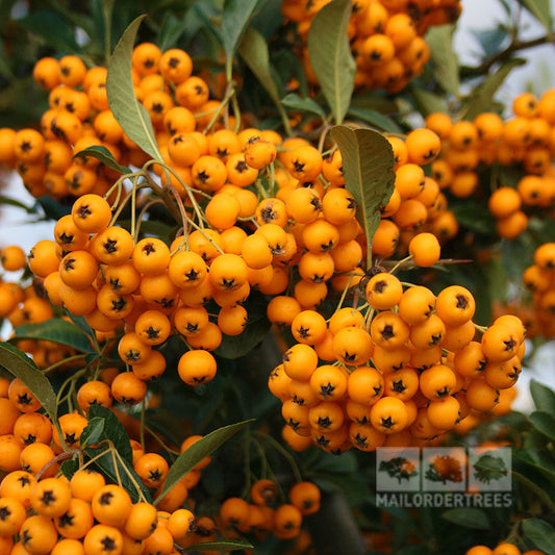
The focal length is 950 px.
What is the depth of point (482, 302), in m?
0.309
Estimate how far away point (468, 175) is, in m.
0.280
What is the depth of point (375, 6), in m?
0.258
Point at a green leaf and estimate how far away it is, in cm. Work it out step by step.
Location: (127, 95)
Endpoints: (125, 29), (147, 153)
Span in pixels = sqrt((147 - 125)^2 + (153 - 29)^2) = 126 px
Real span: about 2.9 cm
Depth = focal length * real span / span in pixels = 950 * 2.9 / 126 = 21.9 cm
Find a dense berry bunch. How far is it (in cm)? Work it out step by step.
Location: (394, 368)
Endpoints: (275, 395), (523, 338)
Span in pixels = sqrt((523 - 275)^2 + (395 - 338)^2) = 254 px
Real span: about 5.3 cm
Depth = focal length * real span / span in pixels = 950 * 5.3 / 254 = 19.8 cm
